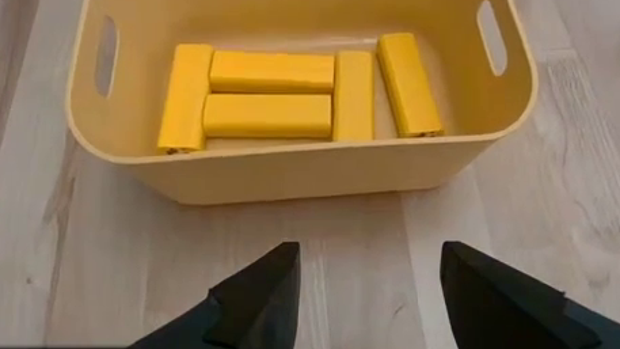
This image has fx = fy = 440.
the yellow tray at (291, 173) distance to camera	20 cm.
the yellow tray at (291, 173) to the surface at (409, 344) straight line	10 cm.
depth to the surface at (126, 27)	24 cm.
